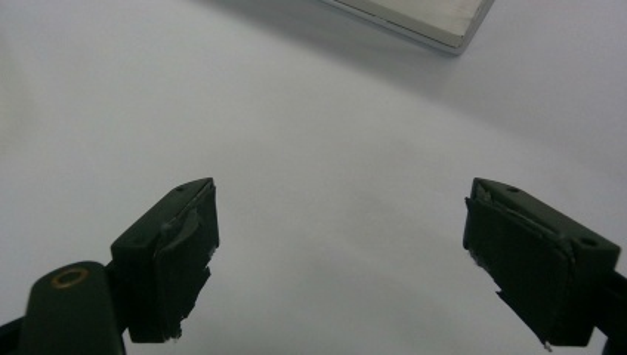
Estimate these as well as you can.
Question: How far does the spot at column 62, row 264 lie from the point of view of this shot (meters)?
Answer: Looks like 0.169 meters.

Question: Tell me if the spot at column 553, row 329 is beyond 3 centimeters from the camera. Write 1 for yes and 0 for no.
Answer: 1

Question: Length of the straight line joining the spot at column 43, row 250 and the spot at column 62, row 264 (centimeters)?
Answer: They're about 1.4 centimeters apart.

